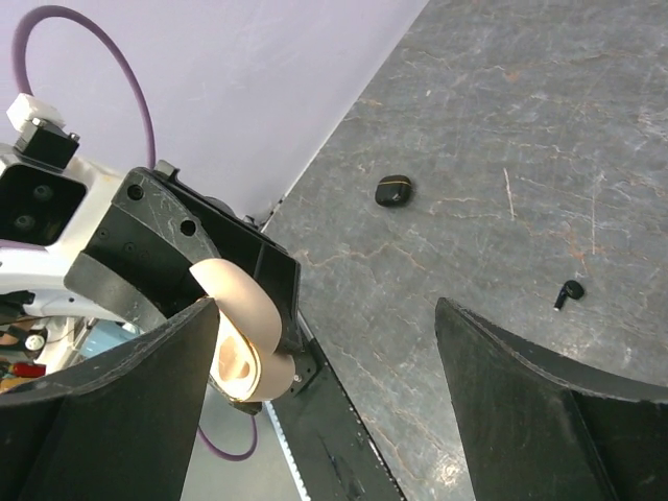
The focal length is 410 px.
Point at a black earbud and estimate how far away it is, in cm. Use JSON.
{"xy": [569, 295], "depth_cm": 37.5}
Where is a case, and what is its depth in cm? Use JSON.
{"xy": [394, 191], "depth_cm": 55.3}
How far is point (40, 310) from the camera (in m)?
0.439
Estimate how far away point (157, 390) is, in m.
0.096
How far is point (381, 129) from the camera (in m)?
0.651
